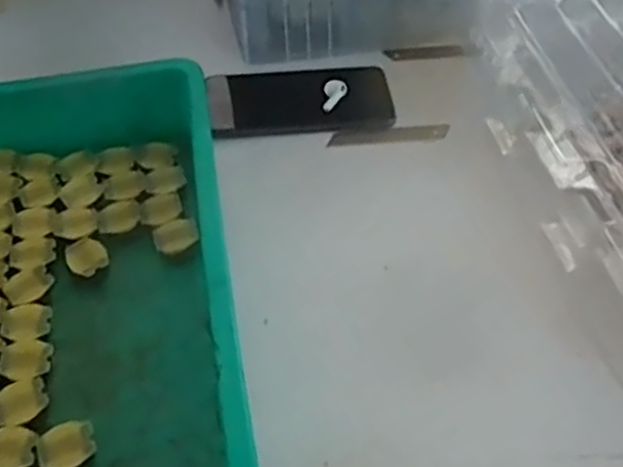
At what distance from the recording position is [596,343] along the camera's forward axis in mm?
475

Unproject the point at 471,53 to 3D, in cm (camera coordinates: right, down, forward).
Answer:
(13.7, -15.6, 62.5)

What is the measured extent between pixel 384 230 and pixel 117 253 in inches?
7.53

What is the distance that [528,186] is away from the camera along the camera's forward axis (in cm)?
54.0

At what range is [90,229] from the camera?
0.51 metres

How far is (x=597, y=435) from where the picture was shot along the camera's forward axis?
446 mm

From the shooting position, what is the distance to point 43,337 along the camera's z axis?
45.2 centimetres

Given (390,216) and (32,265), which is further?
(390,216)

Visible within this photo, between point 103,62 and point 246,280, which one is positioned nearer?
point 246,280

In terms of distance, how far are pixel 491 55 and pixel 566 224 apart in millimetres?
180

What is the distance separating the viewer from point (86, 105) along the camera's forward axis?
0.54 metres

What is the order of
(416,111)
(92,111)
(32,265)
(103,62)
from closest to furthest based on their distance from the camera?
(32,265) → (92,111) → (416,111) → (103,62)

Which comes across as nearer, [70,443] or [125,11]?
[70,443]

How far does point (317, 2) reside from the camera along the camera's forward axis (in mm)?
633

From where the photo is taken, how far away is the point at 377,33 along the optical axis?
0.67m

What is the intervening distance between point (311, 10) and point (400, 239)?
239 mm

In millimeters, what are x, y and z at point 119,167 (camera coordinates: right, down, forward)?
(-146, -50, 543)

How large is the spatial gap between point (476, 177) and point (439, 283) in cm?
10.2

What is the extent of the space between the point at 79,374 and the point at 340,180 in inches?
9.51

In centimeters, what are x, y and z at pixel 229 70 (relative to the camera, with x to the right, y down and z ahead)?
(-7.6, -15.2, 66.5)

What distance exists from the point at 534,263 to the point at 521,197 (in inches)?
2.26

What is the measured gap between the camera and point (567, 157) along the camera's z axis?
534 millimetres

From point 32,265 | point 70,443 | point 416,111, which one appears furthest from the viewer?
point 416,111
